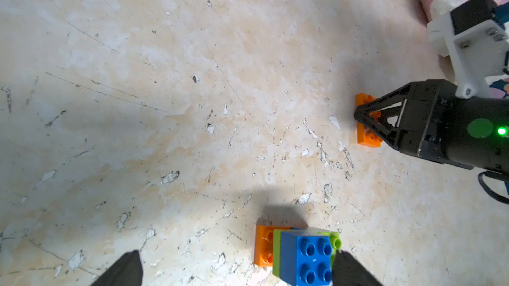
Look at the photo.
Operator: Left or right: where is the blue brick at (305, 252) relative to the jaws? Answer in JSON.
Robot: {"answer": "right"}
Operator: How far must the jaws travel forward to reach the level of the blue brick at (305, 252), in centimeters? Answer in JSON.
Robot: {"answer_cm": 4}
